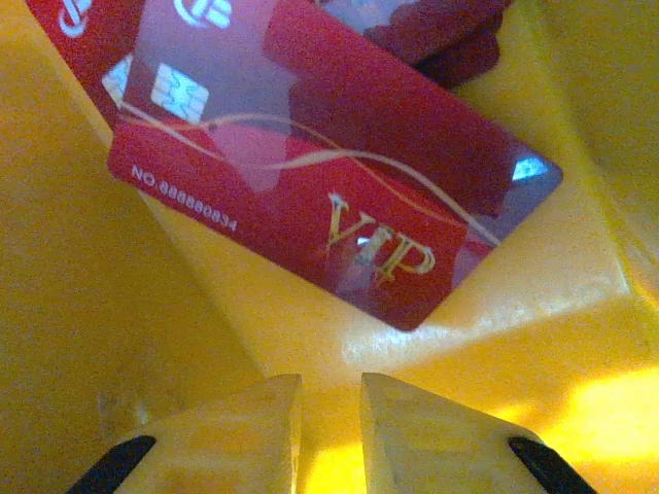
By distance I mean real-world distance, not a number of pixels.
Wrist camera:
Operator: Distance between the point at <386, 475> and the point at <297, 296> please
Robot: 55 mm.
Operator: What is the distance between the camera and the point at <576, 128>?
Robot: 77 mm.
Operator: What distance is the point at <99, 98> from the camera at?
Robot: 90 mm.
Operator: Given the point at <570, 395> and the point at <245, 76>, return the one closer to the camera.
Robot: The point at <245, 76>.
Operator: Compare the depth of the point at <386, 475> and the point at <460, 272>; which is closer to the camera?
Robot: The point at <386, 475>.
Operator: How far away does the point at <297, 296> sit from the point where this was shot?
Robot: 109 mm.
